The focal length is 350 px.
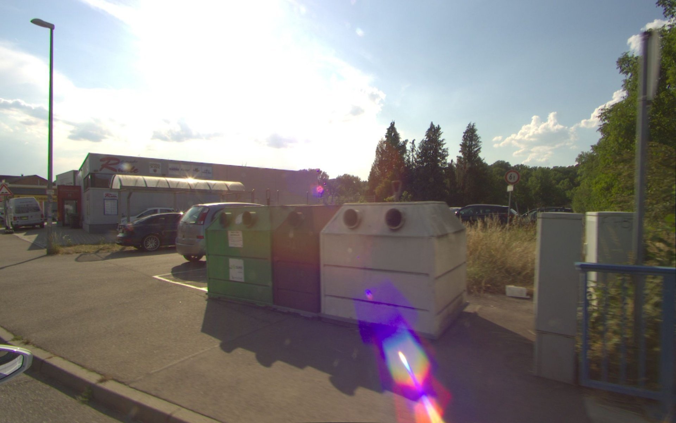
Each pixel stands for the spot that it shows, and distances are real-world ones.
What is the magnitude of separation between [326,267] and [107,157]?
74.5 ft

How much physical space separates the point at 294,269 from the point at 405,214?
1701mm

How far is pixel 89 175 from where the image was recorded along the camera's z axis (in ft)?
75.5

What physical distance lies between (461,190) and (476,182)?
12.2 ft

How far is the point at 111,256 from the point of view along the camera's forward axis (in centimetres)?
1180

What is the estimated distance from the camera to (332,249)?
14.3ft

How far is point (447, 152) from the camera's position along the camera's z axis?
39.0 metres

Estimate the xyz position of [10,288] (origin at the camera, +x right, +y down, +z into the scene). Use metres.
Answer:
(-6.32, 1.30, 6.66)

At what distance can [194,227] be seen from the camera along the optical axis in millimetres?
8727

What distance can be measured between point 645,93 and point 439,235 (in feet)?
6.73

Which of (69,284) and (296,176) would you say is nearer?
(69,284)

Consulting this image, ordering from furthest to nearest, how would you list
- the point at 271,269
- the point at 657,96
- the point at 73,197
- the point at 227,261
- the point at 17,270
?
the point at 73,197
the point at 17,270
the point at 227,261
the point at 271,269
the point at 657,96

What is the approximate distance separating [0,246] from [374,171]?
36.4 metres

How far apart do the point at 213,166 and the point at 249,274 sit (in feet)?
73.8

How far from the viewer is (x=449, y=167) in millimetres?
39249

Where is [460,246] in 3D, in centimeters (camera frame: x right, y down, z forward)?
(158, 35, 445)

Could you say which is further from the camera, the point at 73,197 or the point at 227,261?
the point at 73,197

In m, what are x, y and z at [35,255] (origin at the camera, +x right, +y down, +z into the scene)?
(-10.71, 1.28, 12.19)

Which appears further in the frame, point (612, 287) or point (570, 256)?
point (612, 287)

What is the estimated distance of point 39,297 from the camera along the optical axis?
19.3 ft

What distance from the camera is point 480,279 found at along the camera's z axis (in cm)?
637

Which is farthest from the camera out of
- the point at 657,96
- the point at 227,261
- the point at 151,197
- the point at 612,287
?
the point at 151,197

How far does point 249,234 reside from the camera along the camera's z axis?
202 inches
